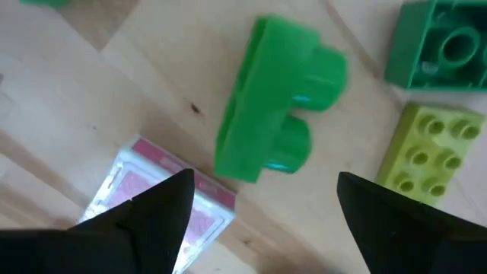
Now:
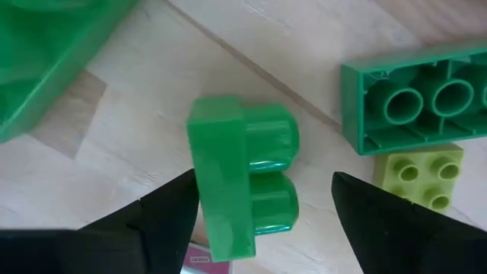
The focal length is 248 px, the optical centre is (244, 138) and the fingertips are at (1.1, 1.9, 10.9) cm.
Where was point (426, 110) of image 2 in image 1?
[474, 59]
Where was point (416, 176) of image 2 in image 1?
[441, 131]
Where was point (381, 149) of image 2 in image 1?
[427, 87]
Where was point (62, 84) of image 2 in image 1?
out of view
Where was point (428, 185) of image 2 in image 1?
[445, 146]
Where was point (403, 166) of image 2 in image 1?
[432, 119]
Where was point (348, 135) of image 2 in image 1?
[392, 74]
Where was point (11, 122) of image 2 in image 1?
out of view
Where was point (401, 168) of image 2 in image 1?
[429, 121]
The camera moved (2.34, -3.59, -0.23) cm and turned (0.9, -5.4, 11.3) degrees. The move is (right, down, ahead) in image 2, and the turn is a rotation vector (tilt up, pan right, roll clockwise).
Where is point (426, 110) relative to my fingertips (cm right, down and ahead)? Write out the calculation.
Same point in image 1: (474, 59)
Lens distortion: small
Corrected for the turn = (474, 59) rotated by (-0.9, 5.4, -11.3) degrees = (497, 6)
Disparity in y = 6 − 110 = -104 px
Pixels from centre = 6 − 138 = -132 px
Depth = (focal length × move down − pixels from centre × move ahead) / disparity = (248 × (-3.59) − (-132) × (-0.23)) / (-104) = (-890.32 − 30.36) / (-104) = -920.68 / (-104) = 8.9 cm
Right of the camera = (x − centre x) × depth / focal length = (426 − 244) × 8.9 / 248 = 6.5 cm
Down from the camera = (y − centre y) × depth / focal length = (110 − 138) × 8.9 / 248 = -1.0 cm
Offset = (right, down, depth) − fingertips = (6.5, -1.0, 8.9) − (1.1, 1.9, 10.9) = (5.4, -2.9, -2.0) cm
Between the fingers? no
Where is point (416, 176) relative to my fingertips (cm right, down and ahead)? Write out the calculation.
Same point in image 1: (441, 131)
Lens distortion: small
Corrected for the turn = (441, 131) rotated by (-0.9, 5.4, -11.3) degrees = (476, 90)
Disparity in y = 90 − 176 = -86 px
Pixels from centre = 90 − 138 = -48 px
Depth = (focal length × move down − pixels from centre × move ahead) / disparity = (248 × (-3.59) − (-48) × (-0.23)) / (-86) = (-890.32 − 11.04) / (-86) = -901.36 / (-86) = 10.5 cm
Right of the camera = (x − centre x) × depth / focal length = (416 − 244) × 10.5 / 248 = 7.3 cm
Down from the camera = (y − centre y) × depth / focal length = (176 − 138) × 10.5 / 248 = 1.6 cm
Offset = (right, down, depth) − fingertips = (7.3, 1.6, 10.5) − (1.1, 1.9, 10.9) = (6.2, -0.3, -0.4) cm
Between the fingers? no
